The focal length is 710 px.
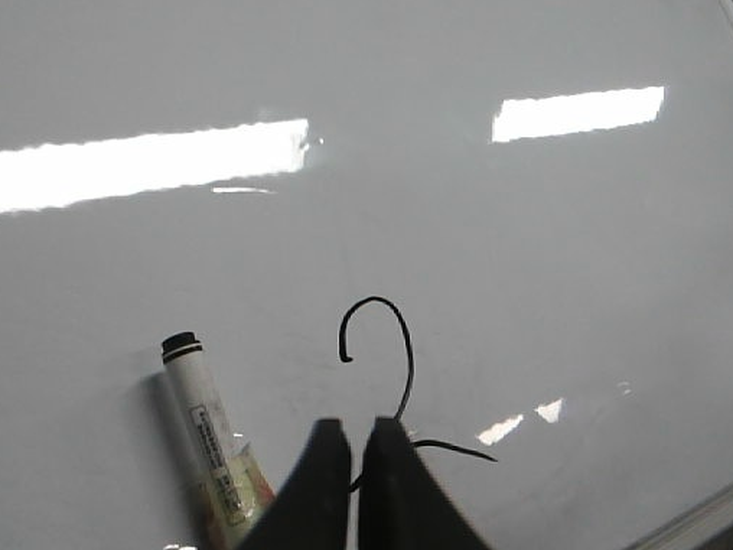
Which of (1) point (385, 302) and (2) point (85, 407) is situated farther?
(1) point (385, 302)

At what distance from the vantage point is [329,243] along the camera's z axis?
0.343 metres

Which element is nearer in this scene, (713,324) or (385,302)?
(385,302)

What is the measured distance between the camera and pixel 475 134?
0.420 metres

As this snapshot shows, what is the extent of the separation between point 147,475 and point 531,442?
18.9 centimetres

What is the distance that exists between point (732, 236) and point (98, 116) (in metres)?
0.431

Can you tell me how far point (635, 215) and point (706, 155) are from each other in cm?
11.4

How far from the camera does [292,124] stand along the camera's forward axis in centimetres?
35.7

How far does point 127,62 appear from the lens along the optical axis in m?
0.323

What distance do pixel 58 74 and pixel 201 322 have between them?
4.85 inches

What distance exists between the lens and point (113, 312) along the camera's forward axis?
0.282 meters

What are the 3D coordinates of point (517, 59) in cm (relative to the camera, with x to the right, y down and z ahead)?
(9.8, -14.0, 46.4)

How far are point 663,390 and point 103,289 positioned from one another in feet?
1.044

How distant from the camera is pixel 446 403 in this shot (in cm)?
34.4

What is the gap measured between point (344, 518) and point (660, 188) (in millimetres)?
463

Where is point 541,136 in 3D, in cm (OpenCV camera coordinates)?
(11.1, -8.7, 45.0)

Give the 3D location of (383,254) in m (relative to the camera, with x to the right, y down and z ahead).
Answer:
(0.008, -0.010, 0.356)

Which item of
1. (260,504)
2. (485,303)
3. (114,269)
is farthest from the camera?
(485,303)

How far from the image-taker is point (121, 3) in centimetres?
33.3

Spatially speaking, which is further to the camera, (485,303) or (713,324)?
(713,324)

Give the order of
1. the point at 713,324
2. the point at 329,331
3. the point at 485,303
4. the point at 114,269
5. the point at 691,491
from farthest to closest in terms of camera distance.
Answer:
the point at 713,324 → the point at 691,491 → the point at 485,303 → the point at 329,331 → the point at 114,269

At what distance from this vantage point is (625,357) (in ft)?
1.364

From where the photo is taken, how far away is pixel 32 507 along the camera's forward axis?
0.247 m
